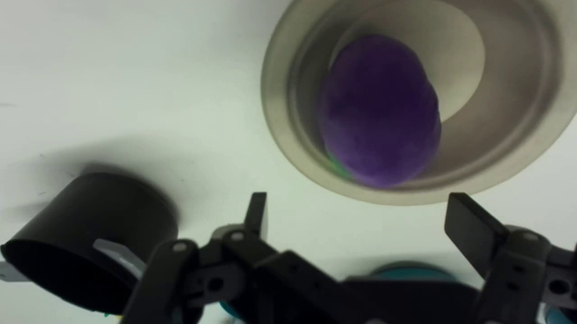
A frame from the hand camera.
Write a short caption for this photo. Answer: Gripper near a bowl holding a purple object
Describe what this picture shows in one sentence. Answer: A black robotic gripper is over a white surface, near a metallic-looking bowl holding a rounded purple object, with a black cylindrical container at the lower left and a teal item partly hidden behind the gripper.
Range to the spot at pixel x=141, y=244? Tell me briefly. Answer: Close to 0.269 metres.
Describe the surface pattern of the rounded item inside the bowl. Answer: Plain purple, no obvious pattern
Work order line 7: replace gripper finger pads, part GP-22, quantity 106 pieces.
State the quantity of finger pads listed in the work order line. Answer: The work order line lists 106 pieces.
